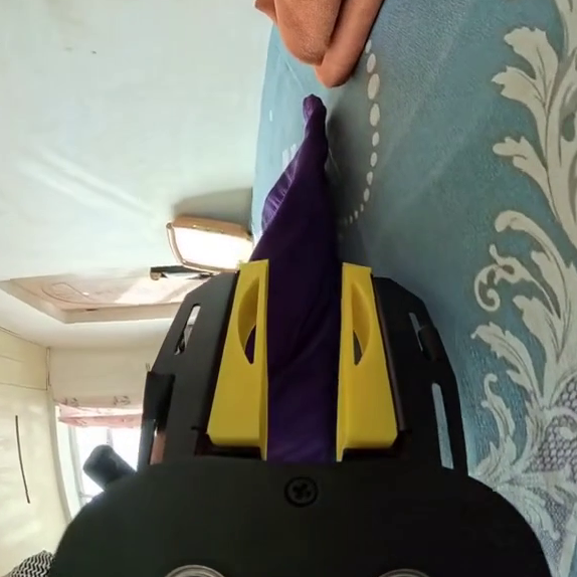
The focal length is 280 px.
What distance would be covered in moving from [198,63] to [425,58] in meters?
0.720

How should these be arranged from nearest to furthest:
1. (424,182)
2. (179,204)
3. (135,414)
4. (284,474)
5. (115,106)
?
1. (284,474)
2. (424,182)
3. (115,106)
4. (179,204)
5. (135,414)

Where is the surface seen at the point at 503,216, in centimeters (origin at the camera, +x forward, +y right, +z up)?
(10.0, 9.5, 3.1)

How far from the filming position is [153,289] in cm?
224.8

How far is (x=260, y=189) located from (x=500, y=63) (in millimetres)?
874

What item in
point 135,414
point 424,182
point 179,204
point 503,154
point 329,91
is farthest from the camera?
point 135,414

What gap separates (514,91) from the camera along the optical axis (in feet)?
0.247

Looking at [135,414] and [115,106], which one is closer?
[115,106]

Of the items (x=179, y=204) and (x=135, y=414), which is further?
(x=135, y=414)

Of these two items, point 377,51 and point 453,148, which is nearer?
point 453,148

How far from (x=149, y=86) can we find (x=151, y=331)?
9.796ft

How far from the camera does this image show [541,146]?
72 millimetres

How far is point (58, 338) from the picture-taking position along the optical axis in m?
2.991

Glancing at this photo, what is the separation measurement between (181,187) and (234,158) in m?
0.268

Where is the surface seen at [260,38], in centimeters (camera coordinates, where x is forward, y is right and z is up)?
(53.3, -7.8, 62.3)

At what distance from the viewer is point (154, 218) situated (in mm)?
1214

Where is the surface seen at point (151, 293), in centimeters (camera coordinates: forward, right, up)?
(234.6, -122.6, -4.9)

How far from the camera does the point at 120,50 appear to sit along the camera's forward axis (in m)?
0.481

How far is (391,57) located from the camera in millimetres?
155

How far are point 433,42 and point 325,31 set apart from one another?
0.094 meters

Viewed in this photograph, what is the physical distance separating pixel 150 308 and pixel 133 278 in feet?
2.637

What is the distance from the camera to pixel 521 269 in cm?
9.4

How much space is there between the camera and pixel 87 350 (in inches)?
137.21
